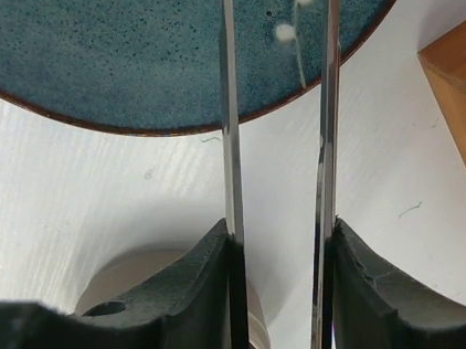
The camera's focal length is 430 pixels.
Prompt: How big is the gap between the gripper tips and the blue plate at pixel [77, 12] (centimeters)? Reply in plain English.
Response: 11.5 centimeters in a straight line.

